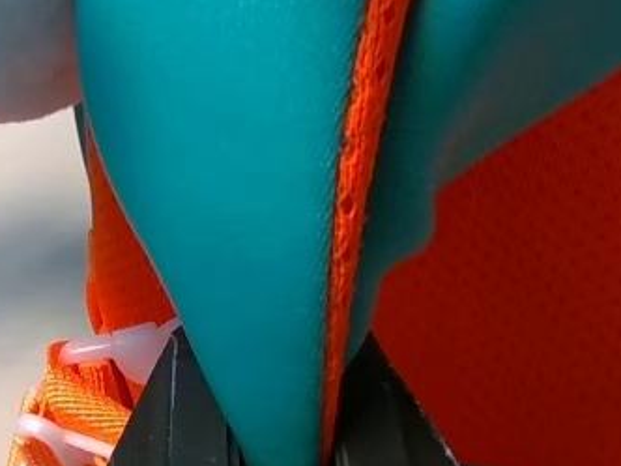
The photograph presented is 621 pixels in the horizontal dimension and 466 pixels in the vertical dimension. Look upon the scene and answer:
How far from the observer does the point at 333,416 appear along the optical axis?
0.295ft

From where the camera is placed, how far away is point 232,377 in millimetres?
88

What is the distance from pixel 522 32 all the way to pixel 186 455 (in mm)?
57

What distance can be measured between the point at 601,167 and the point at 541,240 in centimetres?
1.6

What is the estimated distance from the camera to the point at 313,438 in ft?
0.292

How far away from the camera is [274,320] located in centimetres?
8.4

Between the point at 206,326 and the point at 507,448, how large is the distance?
96 mm

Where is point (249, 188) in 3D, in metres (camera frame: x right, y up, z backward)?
(-0.007, 0.005, -0.081)

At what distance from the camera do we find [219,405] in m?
0.091

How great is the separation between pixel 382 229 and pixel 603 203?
2.55 inches

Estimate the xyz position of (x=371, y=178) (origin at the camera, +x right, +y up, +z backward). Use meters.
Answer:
(0.006, 0.005, -0.078)

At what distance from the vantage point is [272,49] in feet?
0.243

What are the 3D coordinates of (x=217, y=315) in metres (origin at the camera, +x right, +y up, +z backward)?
(-0.011, -0.010, -0.088)

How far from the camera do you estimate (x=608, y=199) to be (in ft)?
0.438

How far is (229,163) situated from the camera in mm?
81

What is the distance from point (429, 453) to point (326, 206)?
0.034 meters

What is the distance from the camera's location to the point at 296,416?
0.087 meters
